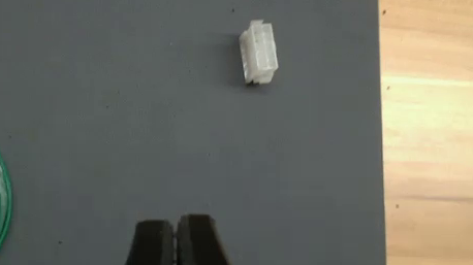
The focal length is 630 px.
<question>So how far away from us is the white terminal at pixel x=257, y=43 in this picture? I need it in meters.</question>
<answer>0.295 m or so.</answer>
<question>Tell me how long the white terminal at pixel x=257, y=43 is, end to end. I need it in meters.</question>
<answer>That's around 0.030 m.</answer>
